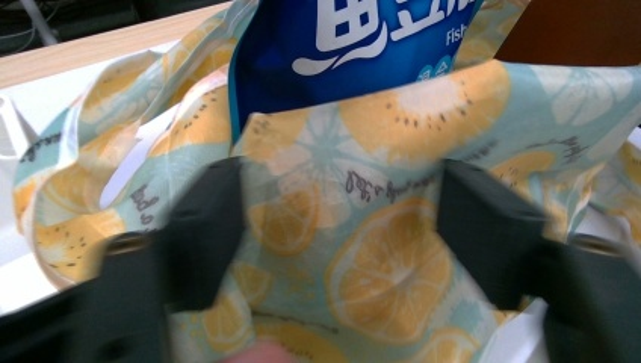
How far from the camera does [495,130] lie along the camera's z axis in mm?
104

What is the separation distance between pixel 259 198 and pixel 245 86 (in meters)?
0.036

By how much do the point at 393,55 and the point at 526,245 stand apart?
0.090 m

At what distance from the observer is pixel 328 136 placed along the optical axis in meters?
0.102

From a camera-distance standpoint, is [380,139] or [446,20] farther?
[446,20]

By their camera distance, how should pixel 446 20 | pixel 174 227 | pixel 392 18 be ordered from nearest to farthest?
pixel 174 227, pixel 392 18, pixel 446 20

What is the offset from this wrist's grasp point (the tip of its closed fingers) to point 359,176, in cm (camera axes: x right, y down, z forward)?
(0.2, -0.4, -0.9)

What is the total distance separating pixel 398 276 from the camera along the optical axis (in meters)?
0.117

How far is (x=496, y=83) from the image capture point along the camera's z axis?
0.331 feet

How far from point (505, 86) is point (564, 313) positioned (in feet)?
0.226

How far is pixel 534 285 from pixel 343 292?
6.0 cm

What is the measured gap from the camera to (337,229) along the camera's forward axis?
10.7 centimetres

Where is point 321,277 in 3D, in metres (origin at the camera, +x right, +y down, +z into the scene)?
(0.000, 0.033, 0.112)

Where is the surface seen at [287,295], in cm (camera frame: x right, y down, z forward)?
(-1.1, 4.0, 11.5)

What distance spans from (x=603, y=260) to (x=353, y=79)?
0.084 metres

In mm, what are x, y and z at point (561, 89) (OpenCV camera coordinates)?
(76, -29, 102)

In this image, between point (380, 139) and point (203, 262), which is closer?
point (203, 262)

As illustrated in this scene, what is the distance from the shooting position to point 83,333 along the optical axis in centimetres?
4.9

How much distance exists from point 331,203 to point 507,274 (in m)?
0.051

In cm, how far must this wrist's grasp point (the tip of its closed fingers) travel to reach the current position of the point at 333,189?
1.0

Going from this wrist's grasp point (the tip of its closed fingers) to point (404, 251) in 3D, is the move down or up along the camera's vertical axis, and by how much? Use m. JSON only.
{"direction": "down", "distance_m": 0.023}

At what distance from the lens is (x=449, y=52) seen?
16.2 centimetres

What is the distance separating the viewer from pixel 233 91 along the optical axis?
104mm

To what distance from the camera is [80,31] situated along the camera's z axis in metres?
1.416

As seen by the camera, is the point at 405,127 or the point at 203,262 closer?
the point at 203,262

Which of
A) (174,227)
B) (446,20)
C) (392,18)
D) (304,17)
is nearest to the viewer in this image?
(174,227)

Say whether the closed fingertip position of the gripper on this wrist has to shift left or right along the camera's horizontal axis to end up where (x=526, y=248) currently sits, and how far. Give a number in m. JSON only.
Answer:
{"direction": "right", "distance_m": 0.035}
